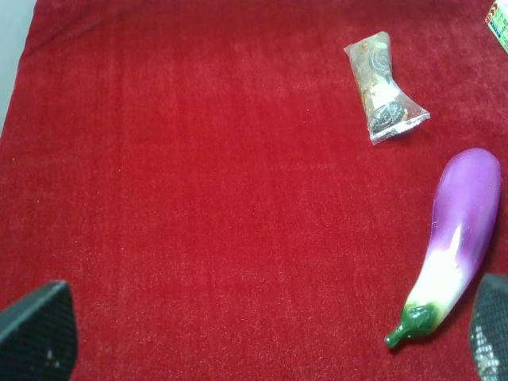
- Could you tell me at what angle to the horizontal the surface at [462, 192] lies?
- around 20°
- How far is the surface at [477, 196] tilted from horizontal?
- around 6°
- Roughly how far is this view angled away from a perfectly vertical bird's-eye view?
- around 33°
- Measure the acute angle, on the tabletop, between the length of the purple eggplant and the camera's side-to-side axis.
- around 65°
